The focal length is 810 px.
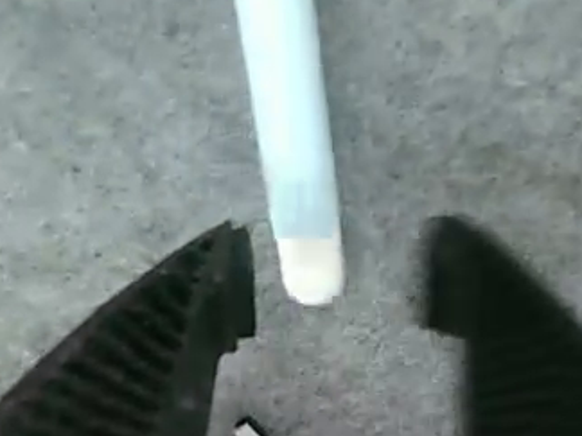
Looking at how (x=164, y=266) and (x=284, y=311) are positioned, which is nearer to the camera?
(x=164, y=266)

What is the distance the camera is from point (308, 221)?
14.5 centimetres

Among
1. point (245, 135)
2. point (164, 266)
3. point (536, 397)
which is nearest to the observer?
point (536, 397)

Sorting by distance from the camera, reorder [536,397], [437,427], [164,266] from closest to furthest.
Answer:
[536,397]
[164,266]
[437,427]

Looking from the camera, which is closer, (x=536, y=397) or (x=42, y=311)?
(x=536, y=397)

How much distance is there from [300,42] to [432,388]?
7.9 centimetres

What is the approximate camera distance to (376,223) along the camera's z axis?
0.15 meters

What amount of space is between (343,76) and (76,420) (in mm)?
71

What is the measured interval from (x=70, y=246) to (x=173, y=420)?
0.209 feet

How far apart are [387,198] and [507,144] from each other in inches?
0.93

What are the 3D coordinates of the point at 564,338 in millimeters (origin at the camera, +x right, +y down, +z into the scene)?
(34, 15, 103)

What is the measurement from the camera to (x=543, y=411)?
0.299 feet

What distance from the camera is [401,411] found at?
0.17 metres

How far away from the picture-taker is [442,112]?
0.14 m

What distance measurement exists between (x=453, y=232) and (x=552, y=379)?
0.04 metres

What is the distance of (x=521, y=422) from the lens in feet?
0.29

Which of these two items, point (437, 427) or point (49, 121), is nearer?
point (49, 121)

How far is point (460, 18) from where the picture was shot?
0.434ft

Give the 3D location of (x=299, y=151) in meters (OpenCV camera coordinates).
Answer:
(0.001, -0.011, 0.138)

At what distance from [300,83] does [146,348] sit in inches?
1.99

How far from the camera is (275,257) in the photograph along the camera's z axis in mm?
154

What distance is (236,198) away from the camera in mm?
147

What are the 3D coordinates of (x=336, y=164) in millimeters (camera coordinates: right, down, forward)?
(8, -10, 145)
